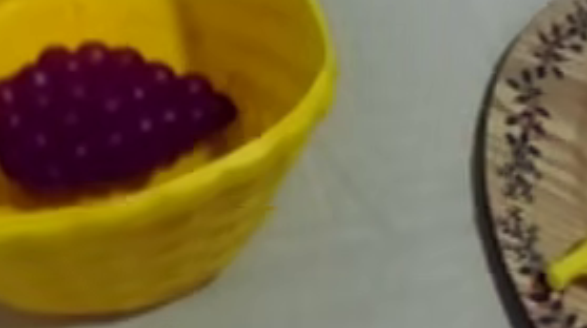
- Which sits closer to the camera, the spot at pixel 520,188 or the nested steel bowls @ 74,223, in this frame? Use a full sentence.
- This photo doesn't show any nested steel bowls.
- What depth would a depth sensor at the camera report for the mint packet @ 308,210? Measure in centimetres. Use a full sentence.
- I can't find the mint packet in this picture.
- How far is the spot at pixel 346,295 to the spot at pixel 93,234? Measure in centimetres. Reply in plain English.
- Straight-line distance, the spot at pixel 346,295 to the spot at pixel 93,234: 14.4 cm.
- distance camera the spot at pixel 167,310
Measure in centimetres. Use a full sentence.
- The depth of the spot at pixel 167,310 is 36.2 cm.
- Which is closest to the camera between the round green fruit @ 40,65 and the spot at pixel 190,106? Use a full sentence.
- I can't answer that: there isn't a round green fruit in the photo.
